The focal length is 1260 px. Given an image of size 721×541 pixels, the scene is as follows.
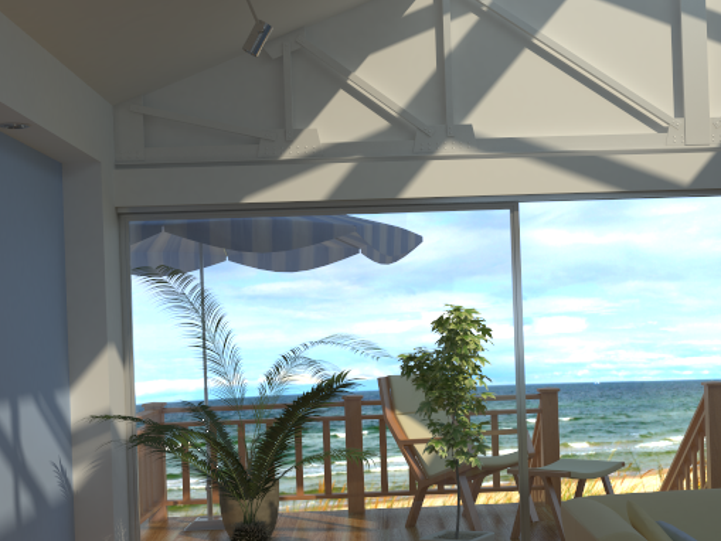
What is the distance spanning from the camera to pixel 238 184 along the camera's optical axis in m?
6.88

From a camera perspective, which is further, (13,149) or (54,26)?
(13,149)

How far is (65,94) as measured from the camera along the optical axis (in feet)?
19.4

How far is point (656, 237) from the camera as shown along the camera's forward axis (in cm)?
1342

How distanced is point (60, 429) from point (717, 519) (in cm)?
336

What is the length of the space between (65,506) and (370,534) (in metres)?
1.65

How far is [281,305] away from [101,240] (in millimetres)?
1039

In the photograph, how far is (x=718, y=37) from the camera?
6981 millimetres

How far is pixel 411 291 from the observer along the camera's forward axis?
6962 millimetres

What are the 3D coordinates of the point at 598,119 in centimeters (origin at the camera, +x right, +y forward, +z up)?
(133, 697, 84)

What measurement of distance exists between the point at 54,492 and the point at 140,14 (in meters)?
2.31

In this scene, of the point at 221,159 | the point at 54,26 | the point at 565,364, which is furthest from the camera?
the point at 565,364

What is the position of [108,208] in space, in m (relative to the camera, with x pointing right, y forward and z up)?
(-1.32, 6.72, 0.32)

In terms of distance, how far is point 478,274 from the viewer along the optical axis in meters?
6.96

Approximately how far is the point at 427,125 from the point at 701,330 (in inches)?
288

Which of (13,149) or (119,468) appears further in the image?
(119,468)

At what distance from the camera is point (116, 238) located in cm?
690

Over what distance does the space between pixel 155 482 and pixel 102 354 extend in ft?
2.79

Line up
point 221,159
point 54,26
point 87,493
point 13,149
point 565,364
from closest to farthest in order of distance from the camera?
point 54,26 < point 13,149 < point 87,493 < point 221,159 < point 565,364

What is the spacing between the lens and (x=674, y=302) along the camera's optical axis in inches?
526

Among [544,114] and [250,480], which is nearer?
[250,480]

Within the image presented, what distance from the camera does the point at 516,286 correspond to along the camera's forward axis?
694 centimetres

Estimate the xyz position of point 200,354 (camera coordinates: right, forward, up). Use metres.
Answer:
(-0.88, 6.96, -0.47)
